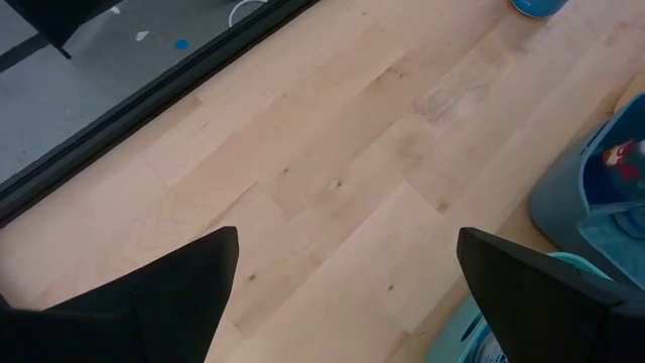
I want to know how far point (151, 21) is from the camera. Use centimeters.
136.1 cm.
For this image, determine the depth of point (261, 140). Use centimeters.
31.2 cm.
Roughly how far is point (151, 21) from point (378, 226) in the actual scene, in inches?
59.3 in.
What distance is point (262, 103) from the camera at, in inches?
12.7 in.
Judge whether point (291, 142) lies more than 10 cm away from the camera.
Yes.
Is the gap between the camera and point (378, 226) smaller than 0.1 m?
No.
